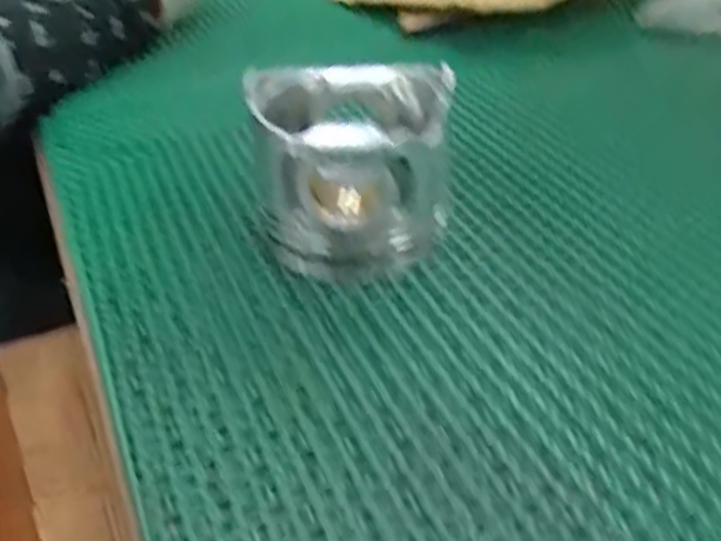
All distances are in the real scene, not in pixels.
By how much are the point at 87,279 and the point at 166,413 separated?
0.138 metres

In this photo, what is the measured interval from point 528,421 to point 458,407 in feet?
0.106

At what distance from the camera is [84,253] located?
0.511 meters

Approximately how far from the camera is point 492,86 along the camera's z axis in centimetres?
75.6

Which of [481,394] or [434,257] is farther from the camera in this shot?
[434,257]

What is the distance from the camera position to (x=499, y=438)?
1.216 ft

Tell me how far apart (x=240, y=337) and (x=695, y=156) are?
50.0 centimetres

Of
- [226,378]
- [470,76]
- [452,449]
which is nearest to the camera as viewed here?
[452,449]

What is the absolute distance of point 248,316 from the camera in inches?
17.96

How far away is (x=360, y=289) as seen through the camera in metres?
0.465

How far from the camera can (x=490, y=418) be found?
37.9cm

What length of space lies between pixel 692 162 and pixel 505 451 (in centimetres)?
48.3

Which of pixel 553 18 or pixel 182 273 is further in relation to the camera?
pixel 553 18

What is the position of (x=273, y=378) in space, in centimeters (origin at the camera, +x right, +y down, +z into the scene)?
(-4.3, 5.3, 40.9)

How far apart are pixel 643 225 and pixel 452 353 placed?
0.410 metres

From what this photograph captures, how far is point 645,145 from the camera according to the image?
76.0 cm

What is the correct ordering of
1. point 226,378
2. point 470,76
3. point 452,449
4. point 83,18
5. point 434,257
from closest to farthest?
point 452,449 → point 226,378 → point 434,257 → point 83,18 → point 470,76

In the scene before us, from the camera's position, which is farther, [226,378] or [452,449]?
[226,378]

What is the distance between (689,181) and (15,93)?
1.913 ft

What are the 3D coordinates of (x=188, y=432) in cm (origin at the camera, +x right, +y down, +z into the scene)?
(-8.0, 7.5, 38.2)

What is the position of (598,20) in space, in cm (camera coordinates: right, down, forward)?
(21.1, -22.1, 74.5)

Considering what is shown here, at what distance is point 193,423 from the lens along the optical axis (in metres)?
0.387

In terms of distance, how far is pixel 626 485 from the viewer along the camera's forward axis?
1.138ft
